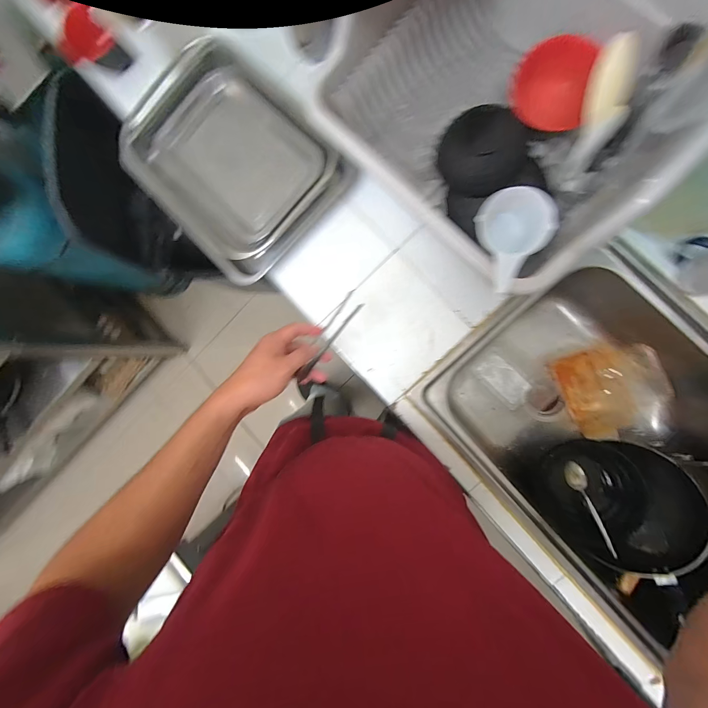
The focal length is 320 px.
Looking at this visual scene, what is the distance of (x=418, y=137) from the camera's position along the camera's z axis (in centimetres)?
50.6

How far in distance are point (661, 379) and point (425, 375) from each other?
460 mm

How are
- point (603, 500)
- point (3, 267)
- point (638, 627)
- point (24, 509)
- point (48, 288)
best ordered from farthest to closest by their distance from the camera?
point (24, 509)
point (48, 288)
point (3, 267)
point (603, 500)
point (638, 627)

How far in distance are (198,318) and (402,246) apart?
1232mm

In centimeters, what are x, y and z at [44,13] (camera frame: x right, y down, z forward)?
(-59.7, -65.6, 61.4)

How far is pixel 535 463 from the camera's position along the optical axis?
691mm

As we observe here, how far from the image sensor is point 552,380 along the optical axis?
2.307 feet

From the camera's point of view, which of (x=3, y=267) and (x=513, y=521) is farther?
(x=3, y=267)

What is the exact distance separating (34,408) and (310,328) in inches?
52.49

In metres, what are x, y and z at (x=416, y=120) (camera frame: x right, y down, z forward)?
(0.099, -0.368, 0.502)

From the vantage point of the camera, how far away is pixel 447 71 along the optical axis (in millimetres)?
488

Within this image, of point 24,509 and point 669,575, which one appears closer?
point 669,575

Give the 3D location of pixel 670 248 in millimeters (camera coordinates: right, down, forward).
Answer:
(480, -160, 484)

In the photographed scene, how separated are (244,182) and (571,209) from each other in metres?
0.536

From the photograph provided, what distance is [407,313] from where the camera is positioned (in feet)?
1.849

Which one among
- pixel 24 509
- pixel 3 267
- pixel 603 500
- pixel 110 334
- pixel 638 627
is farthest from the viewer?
pixel 24 509

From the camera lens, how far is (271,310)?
1646mm

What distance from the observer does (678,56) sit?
360mm

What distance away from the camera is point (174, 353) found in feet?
4.841

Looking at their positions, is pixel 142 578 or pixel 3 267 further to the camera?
pixel 3 267

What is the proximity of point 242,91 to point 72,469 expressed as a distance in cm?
187.6

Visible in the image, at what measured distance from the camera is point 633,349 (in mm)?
623

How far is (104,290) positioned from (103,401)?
0.518 meters
